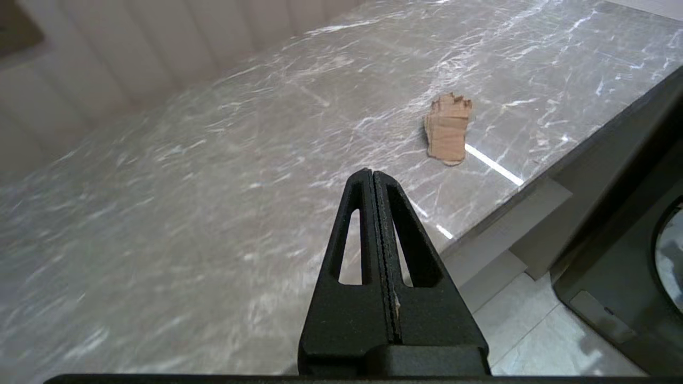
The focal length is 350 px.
Question: Let's figure out how wide the scrap is. Report lengths in cm. A rough figure will do. Format: JSON
Answer: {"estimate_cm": 5}

Question: Estimate the camera's range to the scrap. Report lengths in cm. A rough figure will do. Format: JSON
Answer: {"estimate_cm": 41}

